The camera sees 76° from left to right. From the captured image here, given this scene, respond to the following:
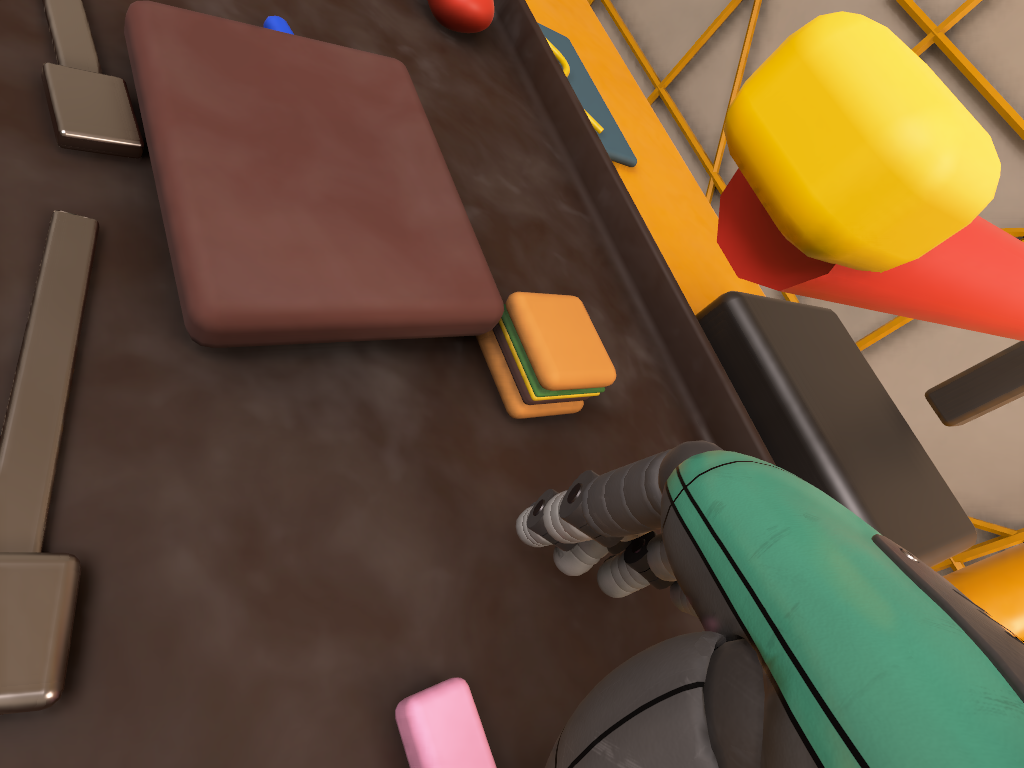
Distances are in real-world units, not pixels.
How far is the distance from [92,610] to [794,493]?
16.4cm

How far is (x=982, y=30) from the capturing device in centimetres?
111.7

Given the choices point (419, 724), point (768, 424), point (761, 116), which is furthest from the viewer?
point (768, 424)

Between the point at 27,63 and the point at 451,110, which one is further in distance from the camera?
the point at 451,110

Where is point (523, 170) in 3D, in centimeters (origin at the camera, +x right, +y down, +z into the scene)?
(0.7, -13.1, 40.0)

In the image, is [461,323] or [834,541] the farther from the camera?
[461,323]

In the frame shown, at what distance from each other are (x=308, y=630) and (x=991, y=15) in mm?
1447

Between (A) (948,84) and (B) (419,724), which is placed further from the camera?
(A) (948,84)

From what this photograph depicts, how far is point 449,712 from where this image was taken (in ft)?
0.609

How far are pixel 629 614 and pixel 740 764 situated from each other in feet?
0.607

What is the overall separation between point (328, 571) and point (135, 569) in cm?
5.2

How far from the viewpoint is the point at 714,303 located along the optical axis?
0.388 m

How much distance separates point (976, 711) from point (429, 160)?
26.7cm

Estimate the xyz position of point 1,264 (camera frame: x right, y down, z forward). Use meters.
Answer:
(-0.150, -0.035, 0.191)

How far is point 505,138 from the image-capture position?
0.408 m

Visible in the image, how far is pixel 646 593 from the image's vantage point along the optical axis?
0.897 feet

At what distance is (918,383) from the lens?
3.890ft

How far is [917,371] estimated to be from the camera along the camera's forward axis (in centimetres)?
118.7

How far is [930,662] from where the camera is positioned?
74 millimetres

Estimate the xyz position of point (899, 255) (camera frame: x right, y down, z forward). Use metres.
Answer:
(0.078, -0.026, 0.131)

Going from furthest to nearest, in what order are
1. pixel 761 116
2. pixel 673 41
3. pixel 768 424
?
pixel 673 41
pixel 768 424
pixel 761 116

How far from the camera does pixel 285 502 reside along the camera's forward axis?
0.204 metres
